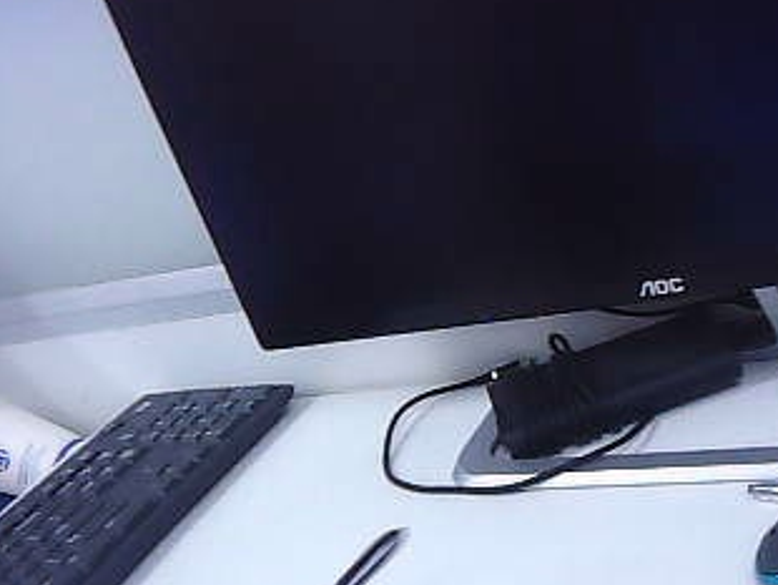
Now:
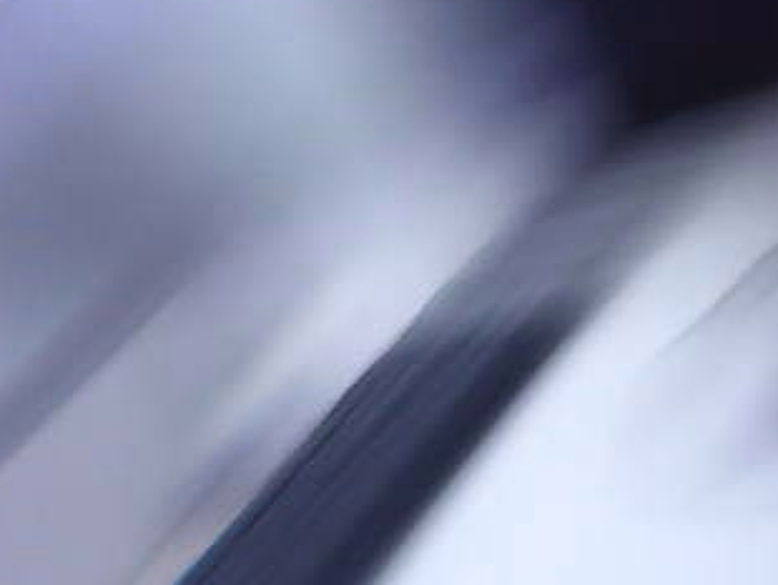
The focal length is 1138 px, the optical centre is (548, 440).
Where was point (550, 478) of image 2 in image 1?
[330, 485]
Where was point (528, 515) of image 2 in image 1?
[313, 508]
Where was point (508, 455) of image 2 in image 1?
[291, 471]
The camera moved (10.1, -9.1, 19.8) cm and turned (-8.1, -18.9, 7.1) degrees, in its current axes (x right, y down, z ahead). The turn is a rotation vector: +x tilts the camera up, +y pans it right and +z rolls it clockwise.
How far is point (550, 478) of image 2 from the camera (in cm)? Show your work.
Same point in image 1: (330, 485)
Lens distortion: small
Without the rotation = (330, 485) rotated by (8.1, 18.9, -7.1) degrees = (706, 326)
Disparity in x = 706 − 550 = 156 px
Pixels from centre = 706 − 548 = 158 px
Depth = (focal length × move right − pixels from centre × move ahead) ÷ disparity = (1138 × 10.1 − 158 × 19.8) ÷ 156 = (11493.8 − 3128.4) ÷ 156 = 8365.4 ÷ 156 = 53.6 cm
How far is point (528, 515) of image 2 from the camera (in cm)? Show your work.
Same point in image 1: (313, 508)
Lens distortion: small
Without the rotation = (313, 508) rotated by (8.1, 18.9, -7.1) degrees = (692, 351)
Disparity in x = 692 − 528 = 164 px
Pixels from centre = 692 − 548 = 144 px
Depth = (focal length × move right − pixels from centre × move ahead) ÷ disparity = (1138 × 10.1 − 144 × 19.8) ÷ 164 = (11493.8 − 2851.2) ÷ 164 = 8642.6 ÷ 164 = 52.7 cm
